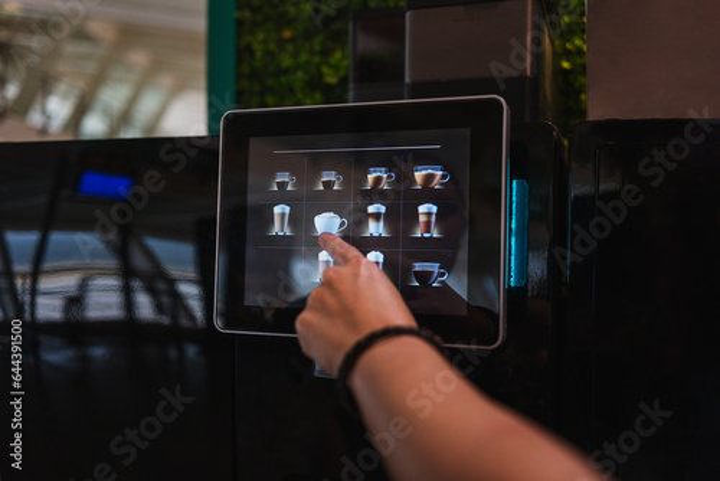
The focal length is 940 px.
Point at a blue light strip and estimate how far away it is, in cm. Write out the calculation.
Pixel: (519, 234)
Edge pixels: (517, 285), (519, 180)
Span in the image = √((519 − 517)² + (285 − 180)²) = 105 px
Physical span ≈ 9.0 cm
Distance = focal length × physical span / span in the image = 940 × 9.0 / 105 = 80.6 cm
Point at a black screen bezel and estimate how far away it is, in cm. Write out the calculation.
Pixel: (360, 121)
Edge pixels: (219, 222), (507, 150)
Span in the image = √((507 − 219)² + (222 − 150)²) = 297 px
Physical span ≈ 25.7 cm
Distance = focal length × physical span / span in the image = 940 × 25.7 / 297 = 81.3 cm
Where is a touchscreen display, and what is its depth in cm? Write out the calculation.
Pixel: (369, 208)
Edge pixels: (219, 210), (501, 208)
Span in the image = √((501 − 219)² + (210 − 208)²) = 282 px
Physical span ≈ 24.1 cm
Distance = focal length × physical span / span in the image = 940 × 24.1 / 282 = 80.3 cm
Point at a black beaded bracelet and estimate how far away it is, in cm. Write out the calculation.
Pixel: (366, 346)
Edge pixels: (337, 380), (428, 329)
Span in the image = √((428 − 337)² + (380 − 329)²) = 104 px
Physical span ≈ 6.7 cm
Distance = focal length × physical span / span in the image = 940 × 6.7 / 104 = 60.6 cm
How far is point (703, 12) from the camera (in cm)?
84.8
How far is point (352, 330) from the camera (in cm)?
61.9
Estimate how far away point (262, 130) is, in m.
0.836
